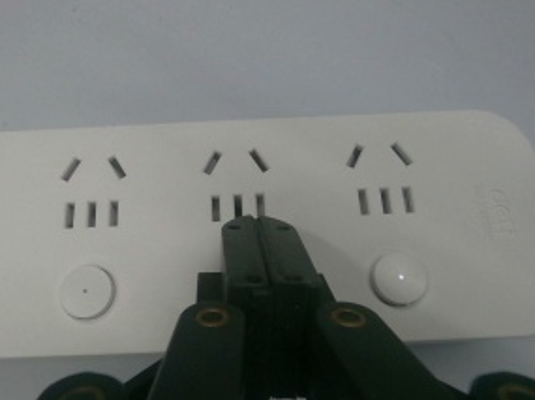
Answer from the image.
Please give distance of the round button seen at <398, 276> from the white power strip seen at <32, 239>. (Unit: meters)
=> ~0.101 meters
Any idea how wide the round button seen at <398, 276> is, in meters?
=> ~0.015 meters
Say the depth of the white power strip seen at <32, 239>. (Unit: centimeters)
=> ~11.5 centimeters
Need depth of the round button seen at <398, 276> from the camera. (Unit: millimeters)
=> ~109 millimeters
